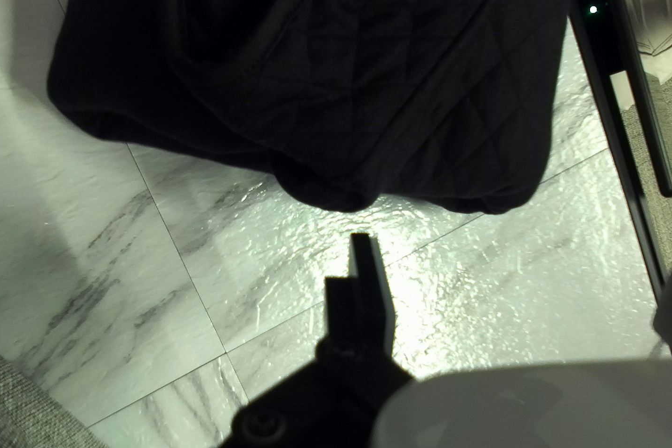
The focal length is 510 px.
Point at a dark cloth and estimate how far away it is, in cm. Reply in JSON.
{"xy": [365, 93], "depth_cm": 19.3}
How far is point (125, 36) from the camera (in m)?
0.189
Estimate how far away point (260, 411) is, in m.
0.094
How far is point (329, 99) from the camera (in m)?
0.187
